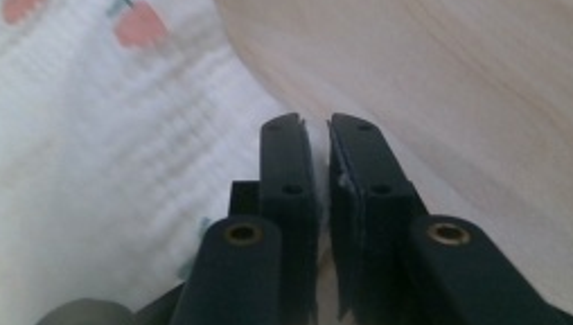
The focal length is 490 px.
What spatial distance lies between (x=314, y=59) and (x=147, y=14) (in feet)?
0.172

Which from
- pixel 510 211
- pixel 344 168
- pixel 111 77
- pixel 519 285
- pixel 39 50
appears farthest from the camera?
pixel 39 50

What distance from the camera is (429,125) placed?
0.122m

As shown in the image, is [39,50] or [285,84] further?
[39,50]

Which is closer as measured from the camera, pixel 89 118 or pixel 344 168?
pixel 344 168

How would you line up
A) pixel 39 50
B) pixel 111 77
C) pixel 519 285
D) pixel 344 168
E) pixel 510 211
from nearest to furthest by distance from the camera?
pixel 519 285
pixel 344 168
pixel 510 211
pixel 111 77
pixel 39 50

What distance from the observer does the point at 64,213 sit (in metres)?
0.112

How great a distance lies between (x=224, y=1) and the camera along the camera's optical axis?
0.158 meters

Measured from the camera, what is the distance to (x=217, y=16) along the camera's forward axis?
0.151 metres

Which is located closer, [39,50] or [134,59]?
[134,59]

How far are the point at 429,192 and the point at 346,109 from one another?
31 mm

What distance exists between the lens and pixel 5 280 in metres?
0.105

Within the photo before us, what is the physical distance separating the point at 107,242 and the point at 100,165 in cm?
2.2

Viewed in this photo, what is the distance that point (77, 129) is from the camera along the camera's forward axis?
12.7cm

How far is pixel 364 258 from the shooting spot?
0.078 m

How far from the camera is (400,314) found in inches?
3.13

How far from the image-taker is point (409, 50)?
133mm

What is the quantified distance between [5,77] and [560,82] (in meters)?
0.164

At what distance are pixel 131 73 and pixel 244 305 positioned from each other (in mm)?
94

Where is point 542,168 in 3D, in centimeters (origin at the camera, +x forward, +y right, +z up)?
(11.1, 5.7, -0.1)

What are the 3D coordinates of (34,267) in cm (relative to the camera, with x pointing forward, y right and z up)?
(10.5, -5.4, -2.2)

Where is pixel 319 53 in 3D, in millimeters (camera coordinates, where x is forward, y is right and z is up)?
(140, 9, 32)

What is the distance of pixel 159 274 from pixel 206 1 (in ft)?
0.300
